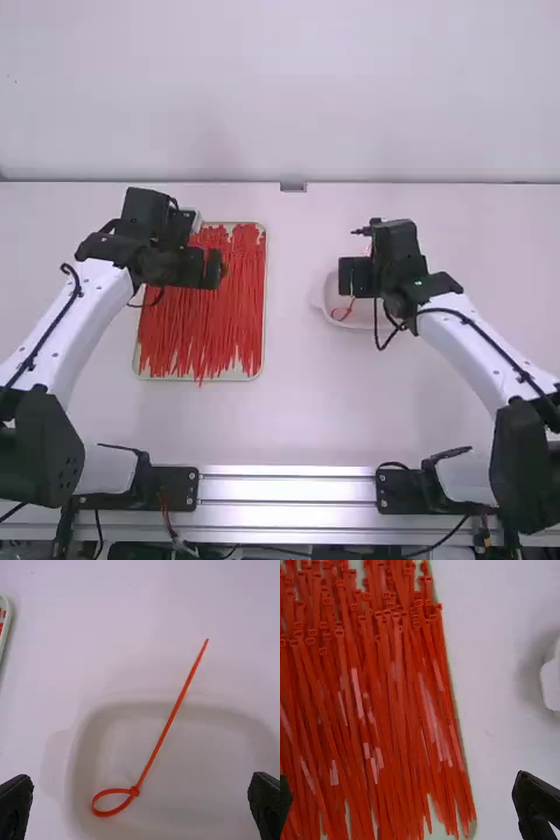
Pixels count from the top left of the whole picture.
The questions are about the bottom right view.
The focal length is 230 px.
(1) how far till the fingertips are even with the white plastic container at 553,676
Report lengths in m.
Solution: 0.186 metres in the pointing direction.
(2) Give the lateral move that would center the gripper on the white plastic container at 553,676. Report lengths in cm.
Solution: Maybe 18.2 centimetres right.
